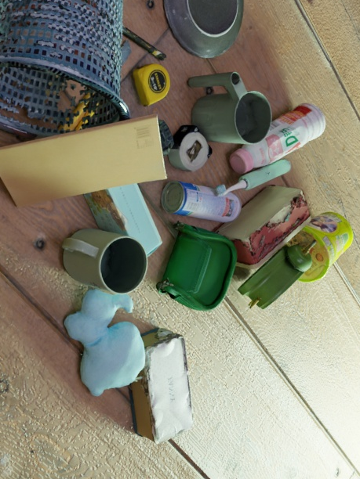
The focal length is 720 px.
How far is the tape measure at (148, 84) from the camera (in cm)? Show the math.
Edges: (146, 64), (158, 101)
Actual size across the view ≈ 6.0 cm
Apparent size = √((158 - 146)² + (101 - 64)²) = 39 px
Distance from the camera = focal length · actual size / apparent size = 720 · 6.0 / 39 = 110.8 cm
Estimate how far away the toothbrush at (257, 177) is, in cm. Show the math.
Edges: (216, 194), (291, 163)
Actual size across the view ≈ 13.8 cm
Apparent size = √((291 - 216)² + (194 - 163)²) = 81 px
Distance from the camera = focal length · actual size / apparent size = 720 · 13.8 / 81 = 122.7 cm
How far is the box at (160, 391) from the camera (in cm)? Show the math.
Edges: (153, 329), (166, 441)
Actual size across the view ≈ 18.1 cm
Apparent size = √((166 - 153)² + (441 - 329)²) = 113 px
Distance from the camera = focal length · actual size / apparent size = 720 · 18.1 / 113 = 115.3 cm
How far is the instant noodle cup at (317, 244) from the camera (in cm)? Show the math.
Edges: (350, 224), (298, 280)
Actual size across the view ≈ 14.1 cm
Apparent size = √((350 - 298)² + (280 - 224)²) = 76 px
Distance from the camera = focal length · actual size / apparent size = 720 · 14.1 / 76 = 133.6 cm
